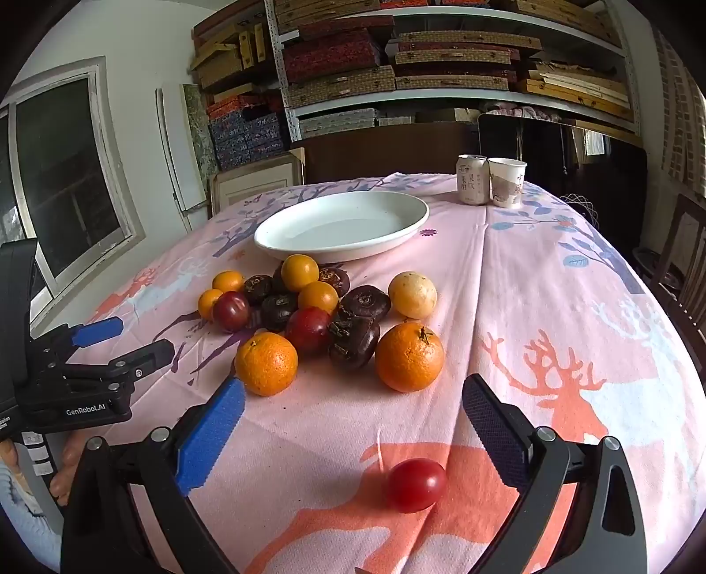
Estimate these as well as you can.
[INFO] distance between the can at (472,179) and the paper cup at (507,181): 6.6 cm
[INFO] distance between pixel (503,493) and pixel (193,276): 47.2 cm
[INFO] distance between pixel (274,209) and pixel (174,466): 61.6 cm
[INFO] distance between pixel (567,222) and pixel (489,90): 103.1 cm
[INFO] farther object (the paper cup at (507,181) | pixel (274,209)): pixel (274,209)
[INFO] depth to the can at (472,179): 41.9 cm
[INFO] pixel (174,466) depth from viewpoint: 5.5 cm
